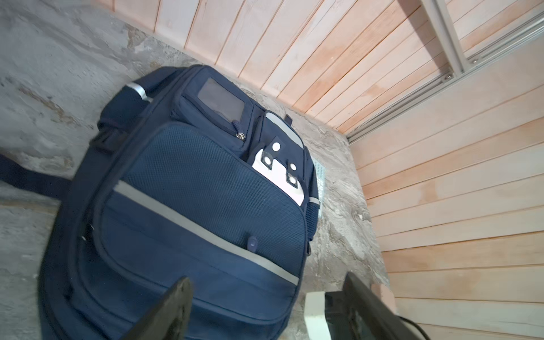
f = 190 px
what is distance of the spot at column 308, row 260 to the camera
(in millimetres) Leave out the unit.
424

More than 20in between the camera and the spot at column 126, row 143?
no

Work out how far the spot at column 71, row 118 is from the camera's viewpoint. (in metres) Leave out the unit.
0.262

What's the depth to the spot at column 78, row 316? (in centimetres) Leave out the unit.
15.6

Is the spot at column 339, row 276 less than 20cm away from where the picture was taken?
no

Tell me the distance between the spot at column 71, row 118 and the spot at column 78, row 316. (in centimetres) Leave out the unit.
23.9

